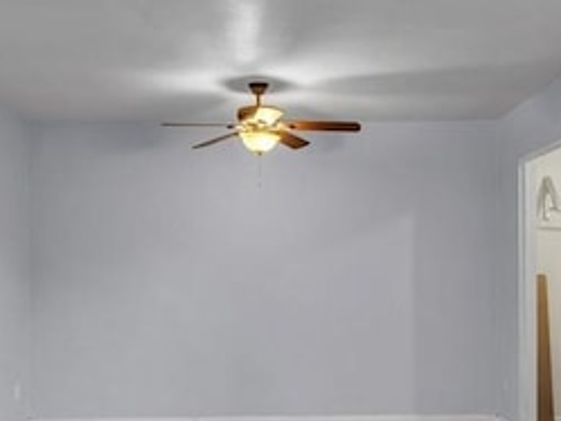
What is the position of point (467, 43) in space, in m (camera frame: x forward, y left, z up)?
(4.46, -1.04, 0.92)

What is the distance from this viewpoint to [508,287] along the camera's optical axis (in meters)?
6.23

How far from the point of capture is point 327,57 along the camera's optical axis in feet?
15.3

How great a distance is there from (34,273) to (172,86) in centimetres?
221

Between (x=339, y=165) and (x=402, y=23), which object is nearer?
(x=402, y=23)

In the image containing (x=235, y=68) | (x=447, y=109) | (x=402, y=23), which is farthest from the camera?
(x=447, y=109)

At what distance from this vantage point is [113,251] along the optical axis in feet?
21.0

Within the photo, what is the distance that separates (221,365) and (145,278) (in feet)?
3.24

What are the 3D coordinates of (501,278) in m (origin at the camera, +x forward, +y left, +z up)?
(6.39, -1.82, -0.57)

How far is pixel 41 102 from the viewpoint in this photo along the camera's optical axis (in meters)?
5.74

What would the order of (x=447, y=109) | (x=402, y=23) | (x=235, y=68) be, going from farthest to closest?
(x=447, y=109), (x=235, y=68), (x=402, y=23)

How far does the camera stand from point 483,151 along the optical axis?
21.8 feet

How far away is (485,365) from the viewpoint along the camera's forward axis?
6.44 meters

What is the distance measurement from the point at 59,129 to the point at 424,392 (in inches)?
150

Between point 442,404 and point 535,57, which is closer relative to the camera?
point 535,57

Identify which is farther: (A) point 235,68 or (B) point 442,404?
(B) point 442,404

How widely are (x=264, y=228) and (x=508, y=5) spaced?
3095 millimetres

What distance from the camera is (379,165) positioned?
21.7 feet

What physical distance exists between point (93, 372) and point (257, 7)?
372 centimetres

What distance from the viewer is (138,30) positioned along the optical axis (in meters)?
4.09

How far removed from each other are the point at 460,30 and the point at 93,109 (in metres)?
2.97

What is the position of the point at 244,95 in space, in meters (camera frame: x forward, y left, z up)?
(5.54, 0.26, 0.80)

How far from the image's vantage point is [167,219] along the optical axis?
21.2 feet
